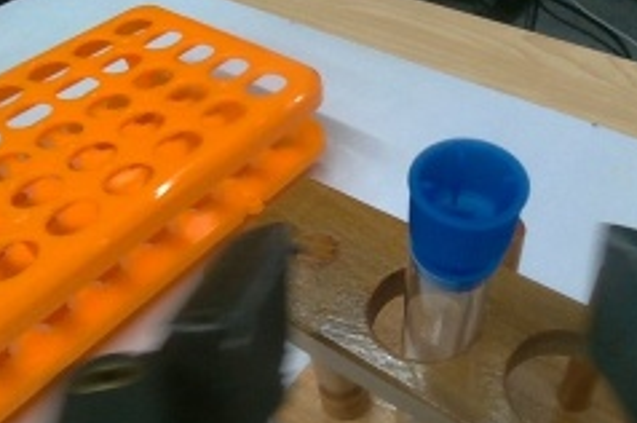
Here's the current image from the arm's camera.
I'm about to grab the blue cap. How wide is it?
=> Roughly 0.014 metres.
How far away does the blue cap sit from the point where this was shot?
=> Around 0.082 metres.
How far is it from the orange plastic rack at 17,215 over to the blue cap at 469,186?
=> Looks like 0.173 metres.
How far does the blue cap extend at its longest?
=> Best guess, 0.022 metres.
